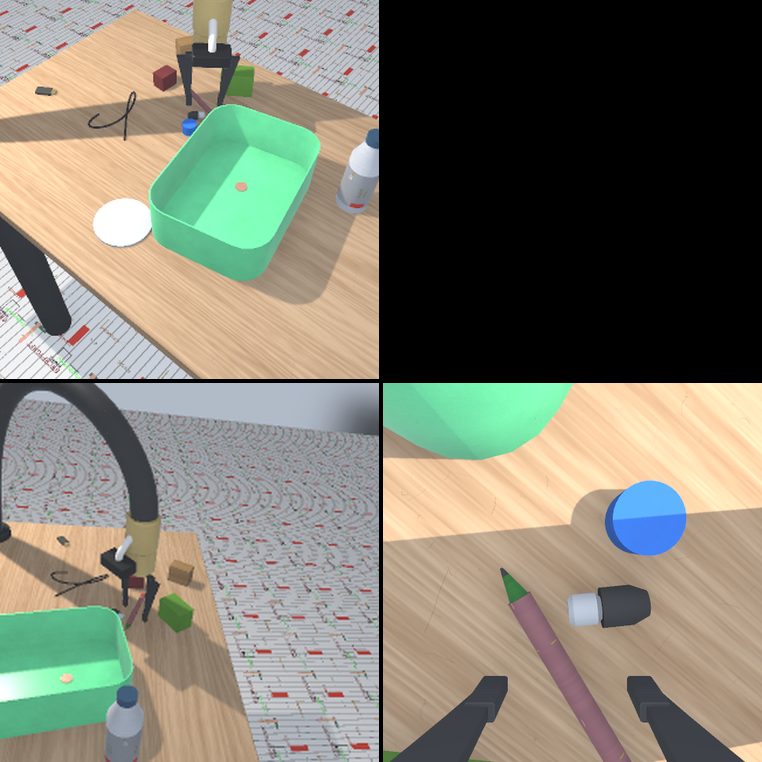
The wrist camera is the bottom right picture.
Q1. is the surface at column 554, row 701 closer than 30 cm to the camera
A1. Yes.

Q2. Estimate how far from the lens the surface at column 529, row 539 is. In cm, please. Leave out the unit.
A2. 15.1

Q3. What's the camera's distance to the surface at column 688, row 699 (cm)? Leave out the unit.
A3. 16.2

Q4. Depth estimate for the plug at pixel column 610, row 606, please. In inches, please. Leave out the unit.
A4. 5.5

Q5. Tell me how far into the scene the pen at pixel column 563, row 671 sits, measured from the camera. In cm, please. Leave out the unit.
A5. 14.6

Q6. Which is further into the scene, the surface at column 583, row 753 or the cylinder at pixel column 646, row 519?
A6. surface at column 583, row 753

